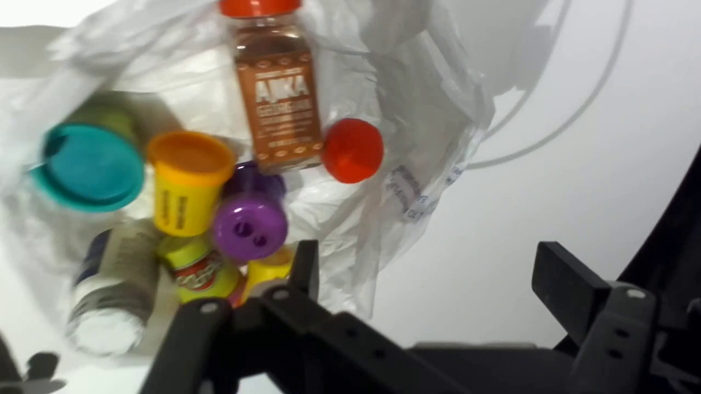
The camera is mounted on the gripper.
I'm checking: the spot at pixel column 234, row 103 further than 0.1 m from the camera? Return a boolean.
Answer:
true
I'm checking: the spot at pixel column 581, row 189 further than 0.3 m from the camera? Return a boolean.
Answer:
true
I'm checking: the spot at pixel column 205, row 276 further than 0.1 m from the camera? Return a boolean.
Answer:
true
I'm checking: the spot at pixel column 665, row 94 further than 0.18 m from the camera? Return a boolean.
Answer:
true
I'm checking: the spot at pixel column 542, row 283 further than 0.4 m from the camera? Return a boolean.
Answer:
false
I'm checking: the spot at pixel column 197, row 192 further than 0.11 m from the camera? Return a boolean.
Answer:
true
